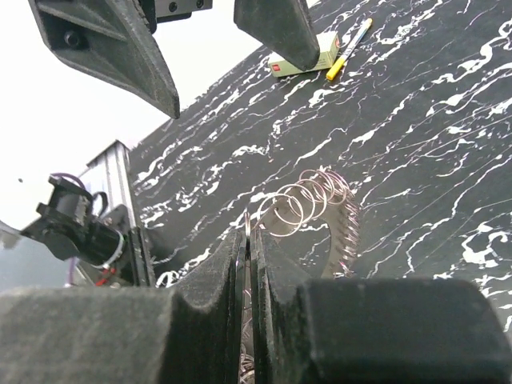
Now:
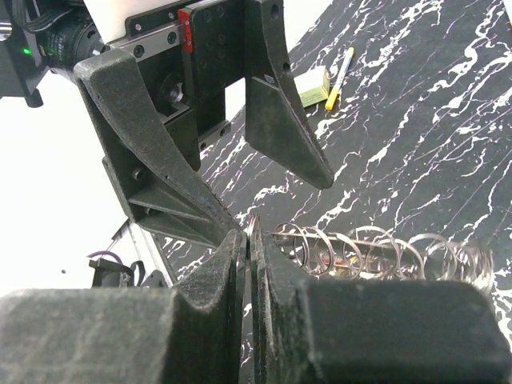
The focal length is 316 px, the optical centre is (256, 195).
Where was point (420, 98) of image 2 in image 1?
[421, 88]
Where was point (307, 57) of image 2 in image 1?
[323, 19]
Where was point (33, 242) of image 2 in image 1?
[2, 150]
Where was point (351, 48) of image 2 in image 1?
[370, 19]
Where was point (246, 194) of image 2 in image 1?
[225, 148]
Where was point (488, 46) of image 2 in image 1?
[506, 47]
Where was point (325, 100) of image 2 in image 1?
[328, 69]
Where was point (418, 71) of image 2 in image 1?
[428, 59]
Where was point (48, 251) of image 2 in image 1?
[18, 163]
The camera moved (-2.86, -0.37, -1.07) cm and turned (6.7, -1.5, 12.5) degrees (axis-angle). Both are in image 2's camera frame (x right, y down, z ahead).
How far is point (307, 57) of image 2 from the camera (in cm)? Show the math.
In image 1: (323, 19)
Lens distortion: small
Without the rotation = (323, 19) rotated by (-6.7, 1.5, -12.5) degrees = (294, 53)
Shift in x = 294 - 307 = -13 px
Pixels from centre = 294 - 256 = 38 px
Depth = (focal length * move right - pixels from centre * move ahead) / shift = (316 * (-2.86) - 38 * (-1.07)) / (-13) = (-903.76 - (-40.66)) / (-13) = -863.1 / (-13) = 66.4 cm
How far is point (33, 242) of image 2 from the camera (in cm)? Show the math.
In image 1: (2, 150)
Lens distortion: small
Without the rotation = (2, 150) rotated by (-6.7, 1.5, -12.5) degrees = (16, 241)
Shift in x = 16 - 33 = -17 px
Pixels from centre = 16 - 256 = -240 px
Depth = (focal length * move right - pixels from centre * move ahead) / shift = (316 * (-2.86) - (-240) * (-1.07)) / (-17) = (-903.76 - 256.8) / (-17) = -1160.56 / (-17) = 68.3 cm
